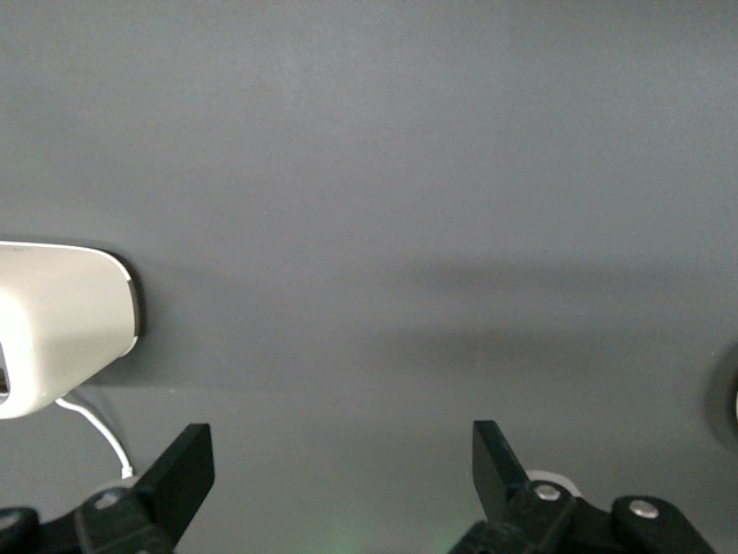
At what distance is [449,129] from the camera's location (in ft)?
1.486

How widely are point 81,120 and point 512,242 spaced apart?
1.583 ft

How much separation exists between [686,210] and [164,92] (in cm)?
55.6

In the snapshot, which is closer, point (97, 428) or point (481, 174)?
point (481, 174)

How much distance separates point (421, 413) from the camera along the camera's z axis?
546 mm

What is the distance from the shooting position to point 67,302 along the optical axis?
1.365 feet

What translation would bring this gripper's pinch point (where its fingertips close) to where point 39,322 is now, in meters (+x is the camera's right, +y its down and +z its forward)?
(-0.276, -0.027, 0.216)

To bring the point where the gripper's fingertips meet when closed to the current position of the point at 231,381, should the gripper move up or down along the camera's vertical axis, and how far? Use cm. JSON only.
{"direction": "down", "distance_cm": 6.1}

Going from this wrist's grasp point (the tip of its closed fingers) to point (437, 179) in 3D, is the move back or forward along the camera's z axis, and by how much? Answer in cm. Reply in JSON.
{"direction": "forward", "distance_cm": 30.3}

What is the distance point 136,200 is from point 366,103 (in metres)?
0.276

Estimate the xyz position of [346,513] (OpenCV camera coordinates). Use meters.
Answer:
(-0.035, 0.310, 0.597)

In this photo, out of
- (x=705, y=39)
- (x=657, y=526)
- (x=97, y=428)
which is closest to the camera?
(x=657, y=526)

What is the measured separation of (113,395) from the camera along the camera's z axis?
57.2cm

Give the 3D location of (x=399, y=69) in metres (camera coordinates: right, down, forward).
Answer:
(0.027, -0.210, 0.441)

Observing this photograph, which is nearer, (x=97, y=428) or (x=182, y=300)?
(x=182, y=300)

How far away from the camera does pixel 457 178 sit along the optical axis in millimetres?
465

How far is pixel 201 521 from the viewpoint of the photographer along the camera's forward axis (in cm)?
61.9

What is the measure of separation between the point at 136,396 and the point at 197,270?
7.73 inches

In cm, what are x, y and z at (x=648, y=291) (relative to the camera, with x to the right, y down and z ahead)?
(30.1, 1.0, 48.4)

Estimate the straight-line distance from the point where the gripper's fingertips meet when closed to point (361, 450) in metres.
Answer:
0.431

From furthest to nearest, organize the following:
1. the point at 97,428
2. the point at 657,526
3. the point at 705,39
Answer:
the point at 97,428 > the point at 705,39 > the point at 657,526

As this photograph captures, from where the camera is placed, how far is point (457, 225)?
479 mm

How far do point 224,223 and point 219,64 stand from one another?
163mm

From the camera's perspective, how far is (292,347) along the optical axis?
534 mm

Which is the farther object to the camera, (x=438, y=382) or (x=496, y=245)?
(x=438, y=382)

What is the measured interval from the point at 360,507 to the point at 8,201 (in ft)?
1.862

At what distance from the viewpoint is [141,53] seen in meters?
0.454
